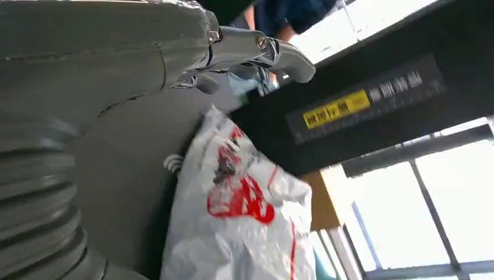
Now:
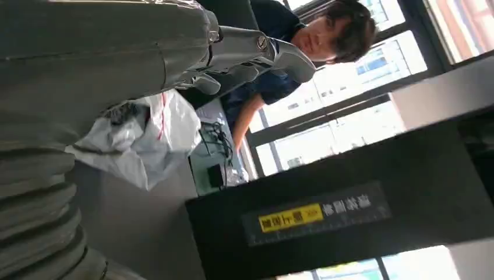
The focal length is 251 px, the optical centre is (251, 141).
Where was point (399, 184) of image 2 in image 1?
[457, 51]
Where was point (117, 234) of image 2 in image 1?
[175, 129]
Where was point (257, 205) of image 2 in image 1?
[301, 103]
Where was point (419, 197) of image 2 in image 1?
[482, 62]
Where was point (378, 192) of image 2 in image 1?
[431, 66]
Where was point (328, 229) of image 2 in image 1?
[376, 114]
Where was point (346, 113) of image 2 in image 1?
hidden
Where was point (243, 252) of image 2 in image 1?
[291, 151]
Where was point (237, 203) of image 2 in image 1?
[280, 105]
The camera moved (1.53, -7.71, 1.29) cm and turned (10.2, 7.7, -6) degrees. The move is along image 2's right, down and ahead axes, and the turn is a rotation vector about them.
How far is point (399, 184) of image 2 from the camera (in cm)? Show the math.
In image 1: (457, 51)
Lens distortion: small
Corrected for the turn = (457, 51) rotated by (-10.2, -7.7, 6) degrees = (405, 122)
Parallax in y = 122 - 184 = -62 px
Pixels from centre = 122 - 141 = -19 px
Depth = (focal length · move down - pixels from centre · move ahead) / parallax = (251 · (-7.71) - (-19) · 1.29) / (-62) = (-1935.21 - (-24.51)) / (-62) = -1910.7 / (-62) = 30.8 cm
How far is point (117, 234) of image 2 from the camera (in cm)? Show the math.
In image 1: (175, 129)
Lens distortion: small
Corrected for the turn = (175, 129) rotated by (-10.2, -7.7, 6) degrees = (135, 164)
Parallax in y = 164 - 234 = -70 px
Pixels from centre = 164 - 141 = 23 px
Depth = (focal length · move down - pixels from centre · move ahead) / parallax = (251 · (-7.71) - 23 · 1.29) / (-70) = (-1935.21 - 29.67) / (-70) = -1964.88 / (-70) = 28.1 cm
